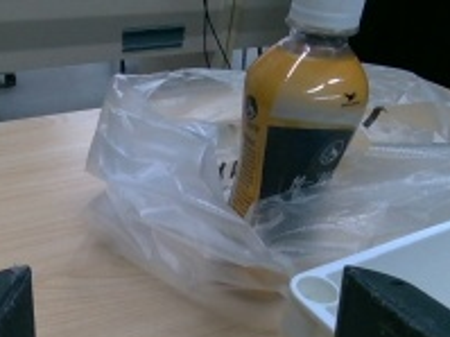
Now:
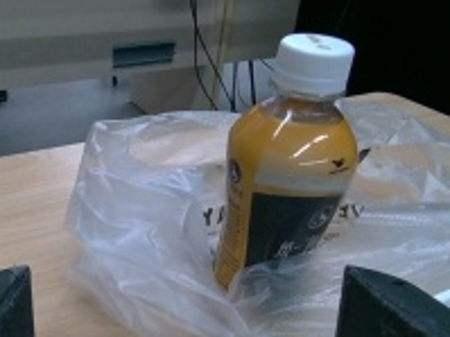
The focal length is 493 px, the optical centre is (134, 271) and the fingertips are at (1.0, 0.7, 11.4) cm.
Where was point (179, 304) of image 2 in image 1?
[198, 228]
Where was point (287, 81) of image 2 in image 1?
[303, 17]
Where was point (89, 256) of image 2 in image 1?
[110, 193]
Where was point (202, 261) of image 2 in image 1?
[218, 199]
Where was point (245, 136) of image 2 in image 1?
[262, 74]
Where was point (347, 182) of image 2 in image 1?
[358, 118]
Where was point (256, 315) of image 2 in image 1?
[271, 235]
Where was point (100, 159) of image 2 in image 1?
[122, 104]
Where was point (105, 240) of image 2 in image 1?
[127, 174]
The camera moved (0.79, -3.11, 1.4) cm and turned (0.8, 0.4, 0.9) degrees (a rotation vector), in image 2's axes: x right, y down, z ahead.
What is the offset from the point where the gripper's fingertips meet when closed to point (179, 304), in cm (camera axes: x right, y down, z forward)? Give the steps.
Same point in image 1: (198, 228)
Lens distortion: small
Corrected for the turn = (198, 228) rotated by (-0.8, -0.4, -0.9) degrees = (194, 234)
Parallax in y = 234 - 304 = -70 px
Pixels from centre = 234 - 271 = -37 px
Depth = (focal length * move down - pixels from centre * move ahead) / parallax = (493 * (-3.11) - (-37) * 1.4) / (-70) = (-1533.23 - (-51.8)) / (-70) = -1481.43 / (-70) = 21.2 cm
Right of the camera = (x - centre x) * depth / focal length = (179 - 134) * 21.2 / 493 = 1.9 cm
Down from the camera = (y - centre y) * depth / focal length = (304 - 271) * 21.2 / 493 = 1.4 cm
From the fingertips = (right, down, depth) - fingertips = (1.9, 1.4, 21.2) - (1.0, 0.7, 11.4) = (0.9, 0.7, 9.8) cm
If I closed now, would that point be between the fingertips? no
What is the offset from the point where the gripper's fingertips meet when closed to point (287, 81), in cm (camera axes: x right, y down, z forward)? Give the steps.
Same point in image 1: (303, 17)
Lens distortion: small
Corrected for the turn = (303, 17) rotated by (-0.8, -0.4, -0.9) degrees = (294, 24)
Parallax in y = 24 - 81 = -57 px
Pixels from centre = 24 - 271 = -247 px
Depth = (focal length * move down - pixels from centre * move ahead) / parallax = (493 * (-3.11) - (-247) * 1.4) / (-57) = (-1533.23 - (-345.8)) / (-57) = -1187.43 / (-57) = 20.8 cm
Right of the camera = (x - centre x) * depth / focal length = (287 - 134) * 20.8 / 493 = 6.5 cm
Down from the camera = (y - centre y) * depth / focal length = (81 - 271) * 20.8 / 493 = -8.0 cm
From the fingertips = (right, down, depth) - fingertips = (6.5, -8.0, 20.8) - (1.0, 0.7, 11.4) = (5.5, -8.7, 9.4) cm
If I closed now, would that point be between the fingertips? no
